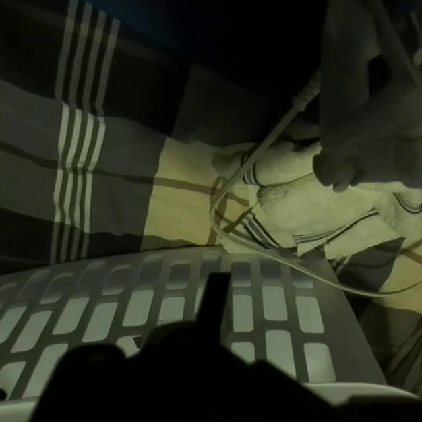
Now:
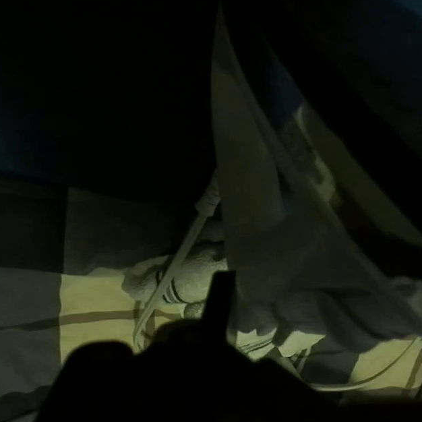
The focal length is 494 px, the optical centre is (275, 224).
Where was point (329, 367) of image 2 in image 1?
[362, 279]
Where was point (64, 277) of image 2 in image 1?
[168, 142]
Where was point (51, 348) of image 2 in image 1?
[142, 202]
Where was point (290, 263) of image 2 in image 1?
[377, 119]
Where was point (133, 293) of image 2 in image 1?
[219, 169]
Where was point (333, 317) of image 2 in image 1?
[400, 157]
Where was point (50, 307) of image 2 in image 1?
[151, 167]
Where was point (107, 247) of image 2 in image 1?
[210, 122]
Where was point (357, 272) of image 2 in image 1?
out of view
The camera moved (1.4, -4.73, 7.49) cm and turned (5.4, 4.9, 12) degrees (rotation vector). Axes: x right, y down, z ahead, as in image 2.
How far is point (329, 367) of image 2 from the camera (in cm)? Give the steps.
Same point in image 1: (362, 279)
Lens distortion: small
Without the rotation = (362, 279) rotated by (-5.4, -4.9, -12) degrees = (334, 310)
Parallax in y = 310 - 367 = -57 px
Pixels from centre = 310 - 224 = 86 px
Depth = (focal length * move down - pixels from centre * move ahead) / parallax = (494 * (-4.73) - 86 * 7.49) / (-57) = (-2336.62 - 644.14) / (-57) = -2980.76 / (-57) = 52.3 cm
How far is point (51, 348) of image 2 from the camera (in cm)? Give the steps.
Same point in image 1: (142, 202)
Lens distortion: small
Without the rotation = (142, 202) rotated by (-5.4, -4.9, -12) degrees = (99, 282)
Parallax in y = 282 - 348 = -66 px
Pixels from centre = 282 - 224 = 58 px
Depth = (focal length * move down - pixels from centre * move ahead) / parallax = (494 * (-4.73) - 58 * 7.49) / (-66) = (-2336.62 - 434.42) / (-66) = -2771.04 / (-66) = 42.0 cm
